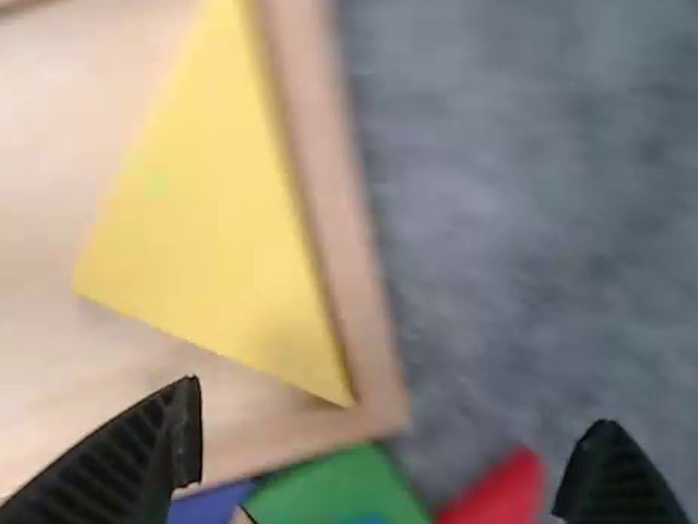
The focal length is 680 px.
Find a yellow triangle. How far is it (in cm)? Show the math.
Pixel: (212, 221)
Edge pixels: (87, 236), (292, 183)
Size in pixels = sqrt((292 - 87)^2 + (236 - 183)^2) = 212 px
Real size ≈ 4.6 cm
Depth = focal length * real size / size in pixels = 680 * 4.6 / 212 = 14.8 cm
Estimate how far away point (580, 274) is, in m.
0.16
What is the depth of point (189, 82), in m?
0.14
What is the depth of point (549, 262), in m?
0.16
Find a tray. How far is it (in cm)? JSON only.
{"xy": [311, 160], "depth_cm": 14.1}
